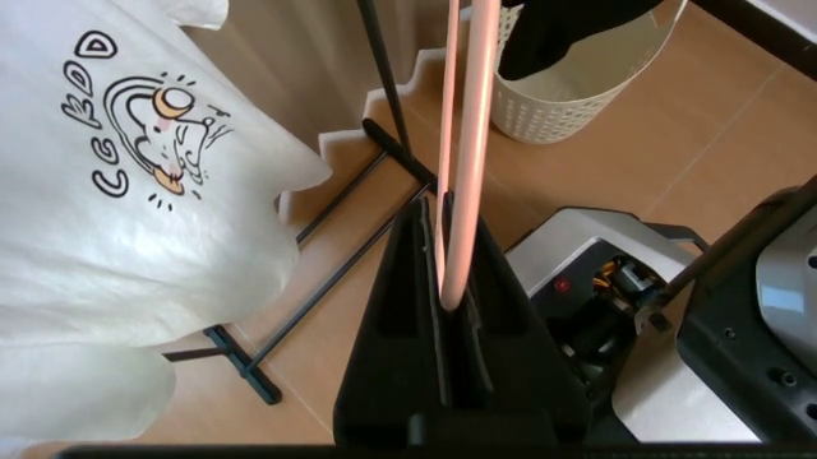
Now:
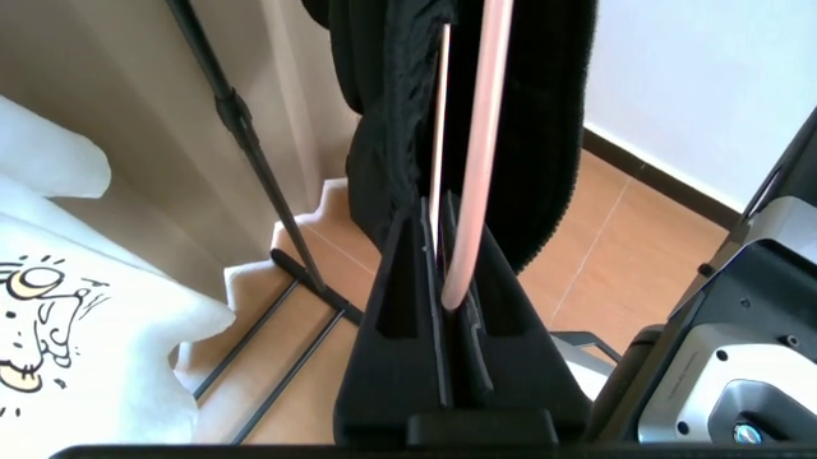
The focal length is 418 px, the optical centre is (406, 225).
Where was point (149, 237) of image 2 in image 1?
[257, 88]
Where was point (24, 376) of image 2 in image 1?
[171, 181]
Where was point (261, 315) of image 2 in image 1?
[351, 181]
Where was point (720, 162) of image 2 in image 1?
out of view
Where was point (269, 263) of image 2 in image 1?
[361, 132]
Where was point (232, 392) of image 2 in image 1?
[325, 245]
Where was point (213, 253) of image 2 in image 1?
[309, 114]
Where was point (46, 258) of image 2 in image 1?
[181, 77]
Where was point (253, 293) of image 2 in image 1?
[344, 160]
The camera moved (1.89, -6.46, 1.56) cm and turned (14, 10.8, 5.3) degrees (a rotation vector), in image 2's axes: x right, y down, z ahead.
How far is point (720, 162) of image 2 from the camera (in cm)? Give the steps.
Match in image 1: out of view, so can't triangulate
Estimated depth ≈ 129.0 cm
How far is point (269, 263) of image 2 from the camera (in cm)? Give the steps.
Match in image 1: (361, 132)
Lens distortion: small
Without the rotation = (361, 132) rotated by (-14, -10.8, -5.3) degrees = (276, 242)
Shift in y = 242 - 263 = -21 px
Pixels from centre = 242 - 225 = 17 px
Depth = (focal length × move down - pixels from centre × move ahead) / shift = (418 × (-6.46) - 17 × 1.56) / (-21) = (-2700.28 - 26.52) / (-21) = -2726.8 / (-21) = 129.8 cm
